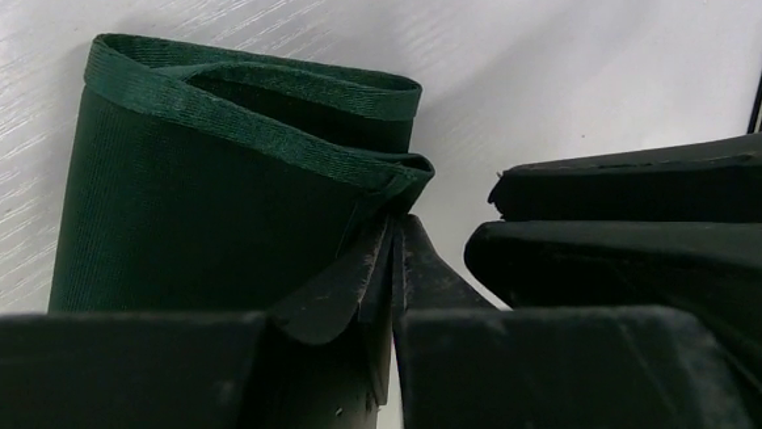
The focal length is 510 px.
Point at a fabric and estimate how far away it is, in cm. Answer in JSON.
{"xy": [230, 171], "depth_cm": 11.0}
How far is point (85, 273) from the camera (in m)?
0.106
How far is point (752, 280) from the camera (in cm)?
7.2
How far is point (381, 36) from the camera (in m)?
0.142
